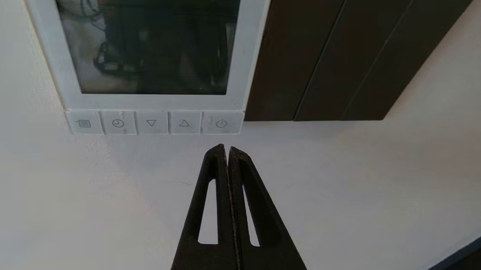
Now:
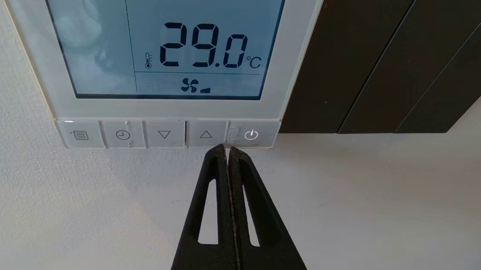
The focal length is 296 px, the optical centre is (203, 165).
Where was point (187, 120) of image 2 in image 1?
[169, 111]
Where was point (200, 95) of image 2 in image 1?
[178, 92]
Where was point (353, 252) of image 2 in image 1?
[322, 229]
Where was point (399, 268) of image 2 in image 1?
[366, 244]
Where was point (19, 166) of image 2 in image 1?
[30, 152]
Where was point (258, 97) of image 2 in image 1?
[224, 93]
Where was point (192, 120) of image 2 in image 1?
[173, 111]
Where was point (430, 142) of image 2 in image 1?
[374, 128]
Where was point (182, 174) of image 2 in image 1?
[168, 157]
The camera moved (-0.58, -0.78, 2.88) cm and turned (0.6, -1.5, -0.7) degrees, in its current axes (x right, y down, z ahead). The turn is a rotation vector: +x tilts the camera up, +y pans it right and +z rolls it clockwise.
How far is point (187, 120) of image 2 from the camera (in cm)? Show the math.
In image 1: (169, 111)
Lens distortion: small
Corrected for the turn = (169, 111) rotated by (-0.6, 1.5, 0.7) degrees = (178, 114)
Parallax in x = 178 - 187 = -9 px, too small to triangulate
Depth by eye: about 10.4 cm
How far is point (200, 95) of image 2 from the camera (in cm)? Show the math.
In image 1: (178, 92)
Lens distortion: small
Corrected for the turn = (178, 92) rotated by (-0.6, 1.5, 0.7) degrees = (187, 95)
Parallax in x = 187 - 200 = -13 px
Pixels from centre = 187 - 203 = -16 px
Depth = (focal length * move right - pixels from centre * move ahead) / parallax = (296 * (-0.58) - (-16) * 2.88) / (-13) = (-171.68 - (-46.08)) / (-13) = -125.6 / (-13) = 9.7 cm
